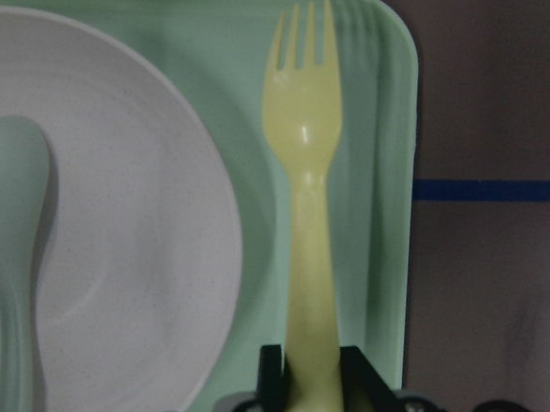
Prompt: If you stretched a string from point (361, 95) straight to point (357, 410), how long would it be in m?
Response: Approximately 0.138 m.

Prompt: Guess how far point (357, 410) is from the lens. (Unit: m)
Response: Approximately 0.127 m.

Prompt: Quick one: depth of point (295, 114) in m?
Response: Approximately 0.176 m.

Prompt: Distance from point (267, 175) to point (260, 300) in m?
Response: Approximately 0.059 m.

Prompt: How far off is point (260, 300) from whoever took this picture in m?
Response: Approximately 0.207 m.

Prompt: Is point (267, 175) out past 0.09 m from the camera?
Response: Yes.

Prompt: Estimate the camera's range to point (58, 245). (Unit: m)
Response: Approximately 0.206 m.

